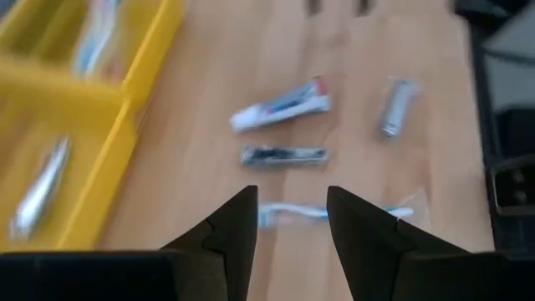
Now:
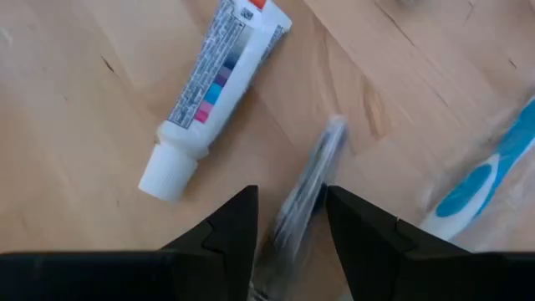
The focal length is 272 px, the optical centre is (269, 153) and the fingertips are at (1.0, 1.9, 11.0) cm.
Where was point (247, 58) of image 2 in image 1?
[300, 107]
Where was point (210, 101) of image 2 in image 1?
[276, 110]
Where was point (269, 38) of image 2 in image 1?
[315, 107]
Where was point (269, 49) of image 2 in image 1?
[311, 111]
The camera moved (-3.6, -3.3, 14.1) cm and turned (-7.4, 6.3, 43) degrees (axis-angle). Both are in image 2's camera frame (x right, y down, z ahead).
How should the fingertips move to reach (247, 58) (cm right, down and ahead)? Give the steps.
In image 1: (300, 107)
Lens distortion: small, but the point shifts too little to triangulate reliably
Depth ~ 10.7 cm
Right of the camera = (x - centre x) * depth / focal length = (247 - 269) * 10.7 / 272 = -0.9 cm
Down from the camera = (y - centre y) * depth / focal length = (58 - 153) * 10.7 / 272 = -3.7 cm
Offset = (right, down, depth) - fingertips = (-0.9, -3.7, 10.7) - (1.0, 1.9, 11.0) = (-1.9, -5.6, -0.3) cm
Is that point where the fingertips would close? no
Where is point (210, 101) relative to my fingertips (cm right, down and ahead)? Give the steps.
In image 1: (276, 110)
Lens distortion: small
Without the rotation = (276, 110) rotated by (7.4, -6.3, -43) degrees = (203, 94)
Parallax in x = 203 - 210 = -7 px, too small to triangulate
Depth ~ 9.9 cm
Right of the camera = (x - centre x) * depth / focal length = (210 - 269) * 9.9 / 272 = -2.1 cm
Down from the camera = (y - centre y) * depth / focal length = (101 - 153) * 9.9 / 272 = -1.9 cm
Offset = (right, down, depth) - fingertips = (-2.1, -1.9, 9.9) - (1.0, 1.9, 11.0) = (-3.1, -3.8, -1.1) cm
Is that point where the fingertips would close? no
